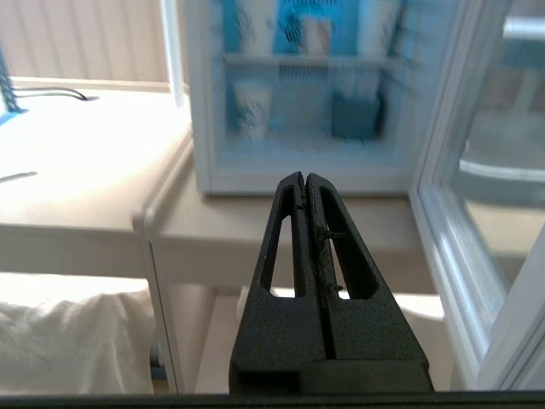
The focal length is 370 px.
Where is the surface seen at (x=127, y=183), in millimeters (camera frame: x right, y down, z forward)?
(-247, -35, 631)

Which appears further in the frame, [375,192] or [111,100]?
[111,100]

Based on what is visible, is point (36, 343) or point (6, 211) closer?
point (6, 211)

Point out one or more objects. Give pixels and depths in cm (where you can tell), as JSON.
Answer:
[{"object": "door", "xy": [535, 187]}, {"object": "fridge", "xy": [306, 96], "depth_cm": 73.1}]

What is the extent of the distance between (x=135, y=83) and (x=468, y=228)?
99.8cm

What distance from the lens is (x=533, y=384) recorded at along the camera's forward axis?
0.806 feet

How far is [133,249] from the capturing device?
542mm

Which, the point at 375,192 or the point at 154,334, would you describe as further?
the point at 154,334

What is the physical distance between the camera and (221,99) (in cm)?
54.6

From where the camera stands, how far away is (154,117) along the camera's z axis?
91.3 centimetres

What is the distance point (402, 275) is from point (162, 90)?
0.872 meters

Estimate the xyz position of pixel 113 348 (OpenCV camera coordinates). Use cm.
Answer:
(-33.8, 30.5, 78.2)

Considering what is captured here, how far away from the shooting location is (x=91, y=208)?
1.843ft

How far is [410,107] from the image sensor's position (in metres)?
0.577

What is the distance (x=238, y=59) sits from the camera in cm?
56.8

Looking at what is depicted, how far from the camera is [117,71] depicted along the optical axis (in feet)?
3.592

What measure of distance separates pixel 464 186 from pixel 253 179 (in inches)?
11.68
